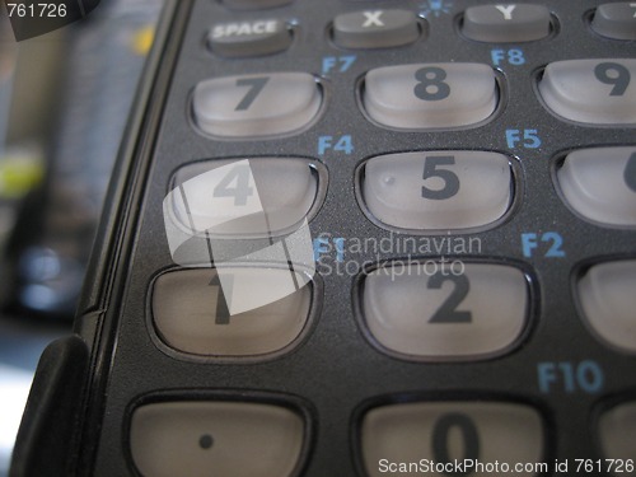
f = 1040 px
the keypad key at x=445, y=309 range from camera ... 7.0 cm
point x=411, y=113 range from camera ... 7.8 cm
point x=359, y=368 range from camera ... 6.9 cm
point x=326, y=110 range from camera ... 8.0 cm
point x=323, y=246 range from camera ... 7.3 cm
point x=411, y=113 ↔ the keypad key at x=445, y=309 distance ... 1.7 cm
